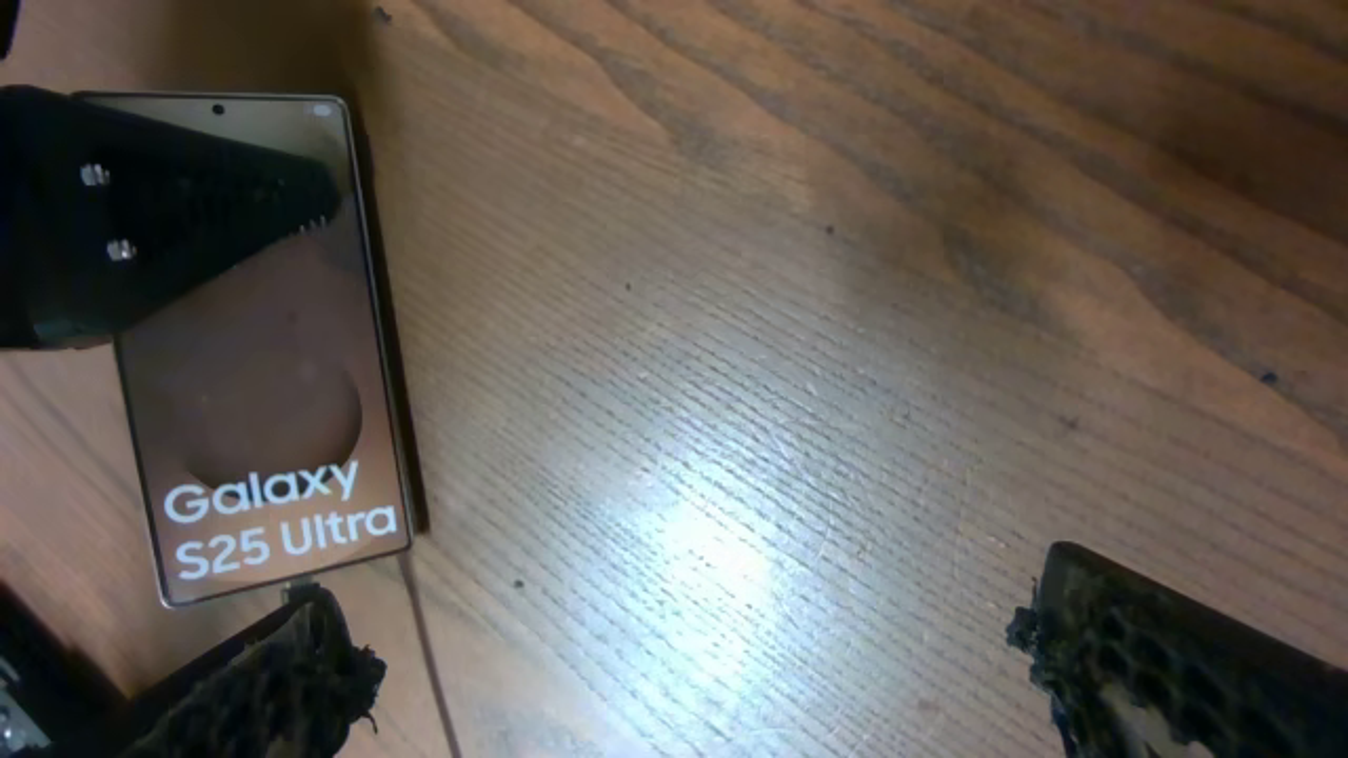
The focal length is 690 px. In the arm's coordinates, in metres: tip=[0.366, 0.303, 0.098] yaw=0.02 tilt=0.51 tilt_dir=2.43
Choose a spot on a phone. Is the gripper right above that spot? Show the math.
Phone: at (260, 380)
Where the gripper would land: (815, 469)
Error right in the picture ~ -0.173 m
Error up in the picture ~ 0.021 m
Picture right, in the arm's axes = (cos(yaw), sin(yaw)) = (cos(0.02), sin(0.02)) = (1.000, 0.020)
Picture up, in the arm's axes = (-sin(yaw), cos(yaw)) = (-0.020, 1.000)
Move = error right * picture right + error up * picture up = -0.173 * (1.000, 0.020) + 0.021 * (-0.020, 1.000) = (-0.173, 0.018) m
New position = tip + move = (0.366, 0.303) + (-0.173, 0.018) = (0.193, 0.321) m
Length of the move = sqrt((-0.173)**2 + 0.018**2) = 0.174 m
Lined up (within 0.02 m)? 0.174 >= 0.02, so no
